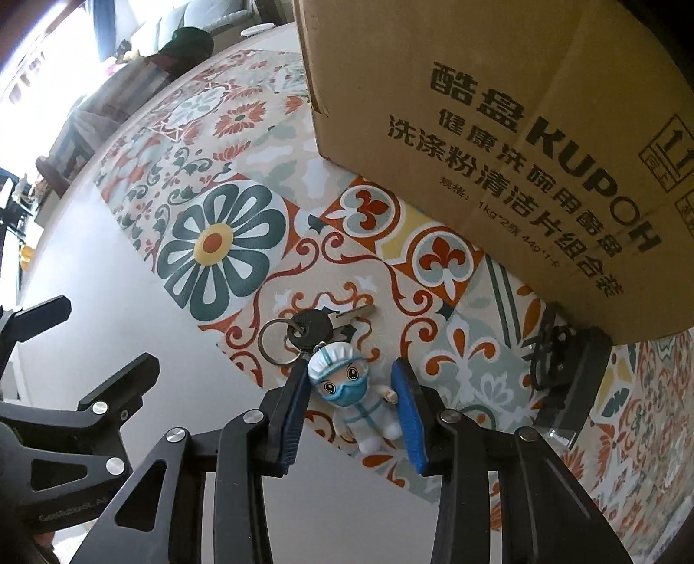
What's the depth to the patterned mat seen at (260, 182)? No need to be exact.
16 centimeters.
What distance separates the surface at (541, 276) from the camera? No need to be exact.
12 centimeters.
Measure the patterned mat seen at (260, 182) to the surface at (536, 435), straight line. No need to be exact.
20 centimeters.
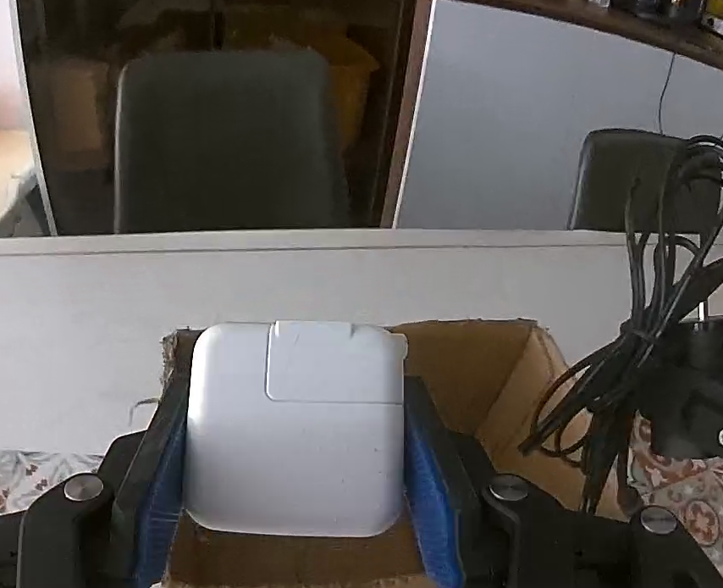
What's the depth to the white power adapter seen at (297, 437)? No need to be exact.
9 centimeters.
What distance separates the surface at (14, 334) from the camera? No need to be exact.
43 centimeters.
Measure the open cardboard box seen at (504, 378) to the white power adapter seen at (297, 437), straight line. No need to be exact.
28 centimeters.
